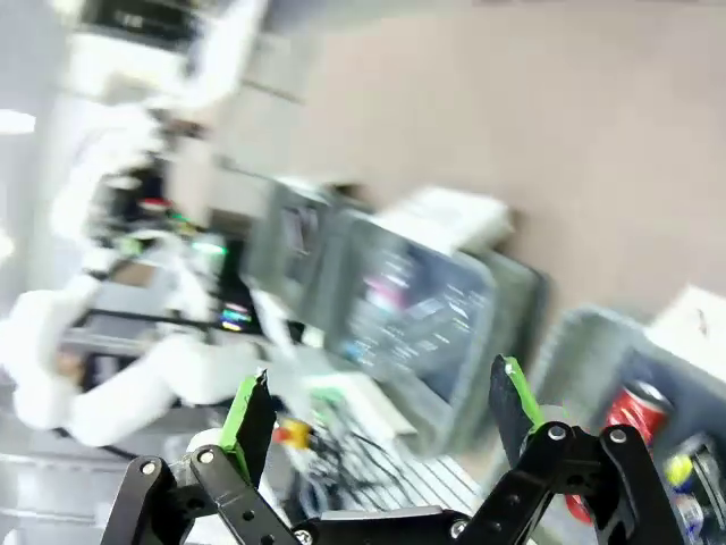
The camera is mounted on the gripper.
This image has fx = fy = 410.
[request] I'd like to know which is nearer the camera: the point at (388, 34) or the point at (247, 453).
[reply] The point at (247, 453)
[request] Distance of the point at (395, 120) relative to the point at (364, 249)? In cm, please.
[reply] 22.2 cm
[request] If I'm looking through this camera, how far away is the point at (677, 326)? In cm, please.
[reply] 20.6 cm
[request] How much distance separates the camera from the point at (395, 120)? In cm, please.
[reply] 63.8 cm
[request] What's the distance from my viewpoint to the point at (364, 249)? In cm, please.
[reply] 60.9 cm
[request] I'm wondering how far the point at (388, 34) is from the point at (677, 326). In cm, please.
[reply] 68.4 cm
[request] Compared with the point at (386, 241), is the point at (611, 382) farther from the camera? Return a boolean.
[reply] False
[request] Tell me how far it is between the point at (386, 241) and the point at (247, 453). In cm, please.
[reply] 48.9 cm
